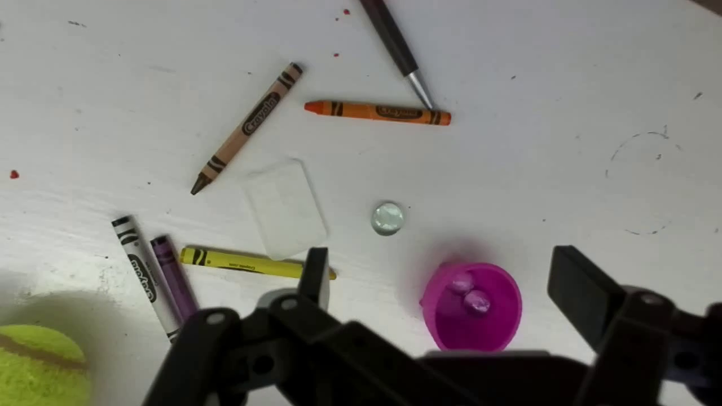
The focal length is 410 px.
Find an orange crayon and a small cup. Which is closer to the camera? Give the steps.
Orange crayon: at (361, 110), depth ≈ 24.5 cm
Small cup: at (472, 327), depth ≈ 27.0 cm
Compare the depths: 24.5 < 27.0
Closer: orange crayon
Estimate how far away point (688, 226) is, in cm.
31.8
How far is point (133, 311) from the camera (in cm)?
23.3
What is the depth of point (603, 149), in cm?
29.3
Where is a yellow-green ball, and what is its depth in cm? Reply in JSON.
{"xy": [42, 375], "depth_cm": 18.1}
